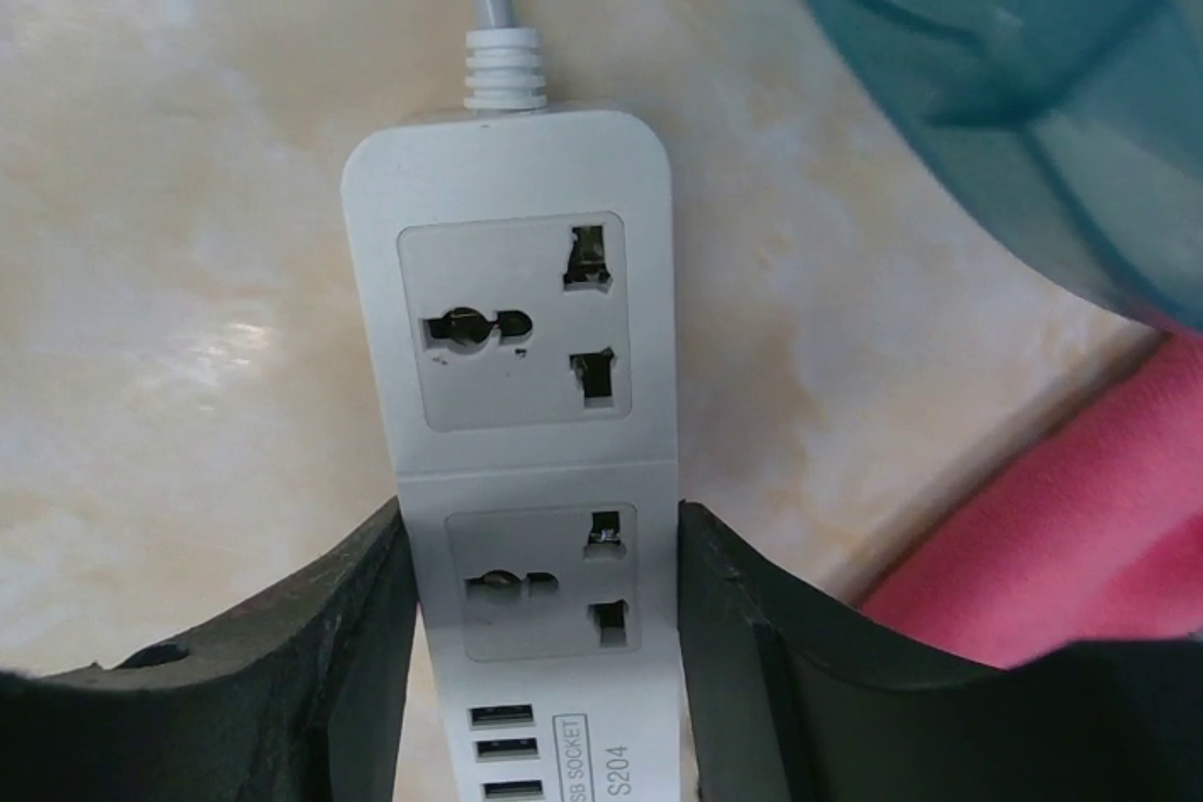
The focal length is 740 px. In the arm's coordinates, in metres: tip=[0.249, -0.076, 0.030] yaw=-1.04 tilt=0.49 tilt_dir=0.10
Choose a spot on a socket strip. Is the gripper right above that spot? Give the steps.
Socket strip: pixel (507, 208)
Going straight down, the gripper lands at: (555, 514)
Gap right in the image ~ -0.010 m
Gap up in the image ~ 0.063 m
Image right, in the arm's axes = (cos(yaw), sin(yaw)) = (cos(-1.04), sin(-1.04)) = (0.506, -0.862)
Image up, in the arm's axes = (-sin(yaw), cos(yaw)) = (0.862, 0.506)
Move = gap right * image right + gap up * image up = -0.010 * (0.506, -0.862) + 0.063 * (0.862, 0.506) = (0.049, 0.040) m
New position = tip + move = (0.249, -0.076) + (0.049, 0.040) = (0.298, -0.036) m
Distance to move = sqrt(0.049**2 + 0.040**2) = 0.063 m
Lined up (within 0.02 m)? 0.063 >= 0.02, so no
